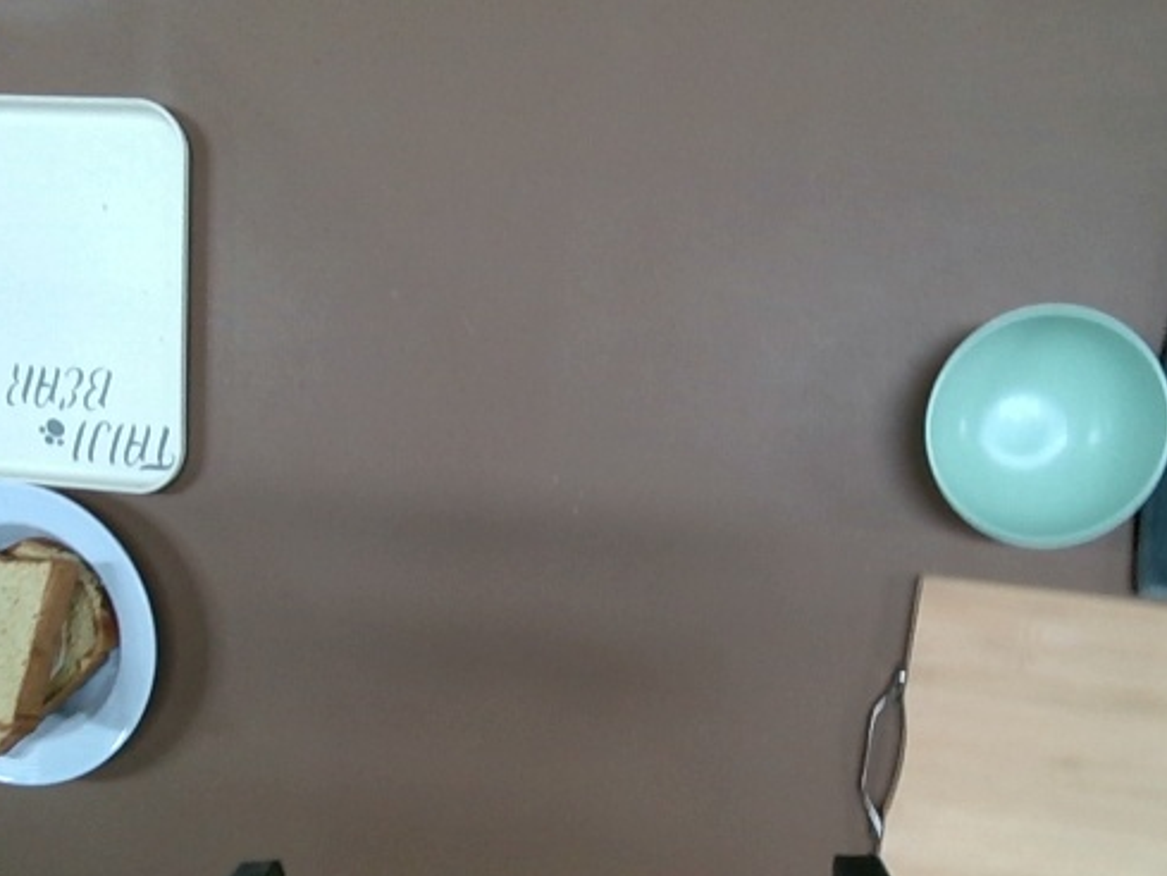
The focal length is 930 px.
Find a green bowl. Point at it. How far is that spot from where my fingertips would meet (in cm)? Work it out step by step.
Where the fingertips would meet: pixel (562, 872), depth: about 16.4 cm
Green bowl: pixel (1051, 411), depth: about 55.3 cm
Ahead = object depth - fingertip depth = 55.3 - 16.4 = 38.9 cm
Right of the fingertips: about 26.8 cm
Down from the fingertips: about -13.4 cm
Distance = sqrt(ahead^2 + right^2 + down^2) = sqrt(38.9^2 + 26.8^2 + (-13.4)^2) = 49.1 cm
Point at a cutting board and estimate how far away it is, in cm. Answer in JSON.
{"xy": [1091, 817], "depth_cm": 57.7}
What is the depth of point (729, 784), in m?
0.619
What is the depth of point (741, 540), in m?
0.599
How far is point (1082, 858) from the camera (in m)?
0.580
